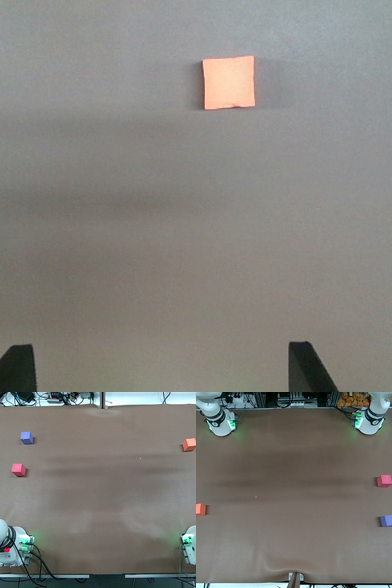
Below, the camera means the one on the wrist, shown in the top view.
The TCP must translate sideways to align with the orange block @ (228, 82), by 6.1 cm right.
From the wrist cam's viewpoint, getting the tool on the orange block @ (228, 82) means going up.
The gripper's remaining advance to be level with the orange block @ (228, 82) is 38.4 cm.
